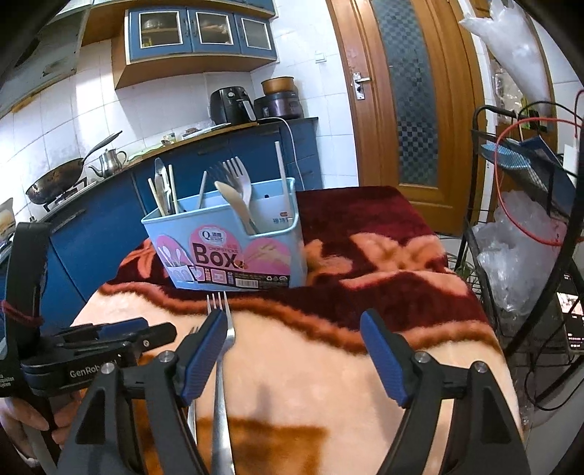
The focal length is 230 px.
Euclidean the box @ (234, 256)–the spot at pixel (288, 387) (cm)	14
the box @ (234, 256) depth (cm)	23
extra camera distance the spot at pixel (346, 80) compared to the spot at pixel (362, 230) (cm)	73
distance from camera to the spot at pixel (138, 130) (cm)	91
farther from viewpoint the spot at pixel (189, 99) vs the spot at pixel (288, 387)	spot at pixel (189, 99)
deeper object, the spot at pixel (415, 181) vs the spot at pixel (394, 376)	spot at pixel (415, 181)
